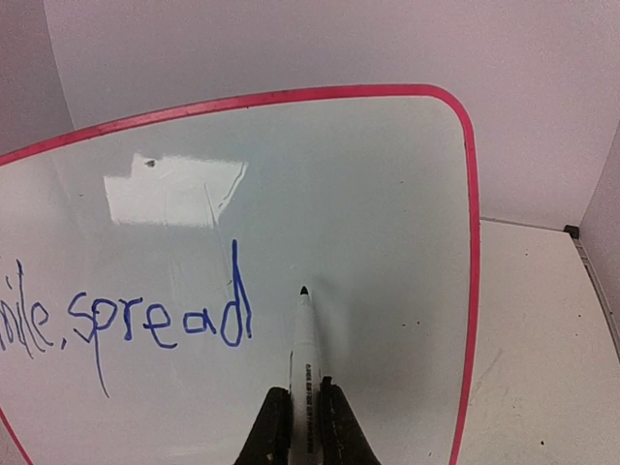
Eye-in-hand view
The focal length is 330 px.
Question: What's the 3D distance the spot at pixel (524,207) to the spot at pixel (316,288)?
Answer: Around 50.5cm.

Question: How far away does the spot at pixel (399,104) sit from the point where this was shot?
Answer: Around 14.8cm.

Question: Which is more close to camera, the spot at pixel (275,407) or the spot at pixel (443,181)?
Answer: The spot at pixel (275,407).

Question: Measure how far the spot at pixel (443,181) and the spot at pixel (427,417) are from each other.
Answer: Around 14.1cm.

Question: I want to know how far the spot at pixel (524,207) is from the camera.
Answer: Around 48.9cm.

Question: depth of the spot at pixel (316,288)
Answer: Around 15.9cm.

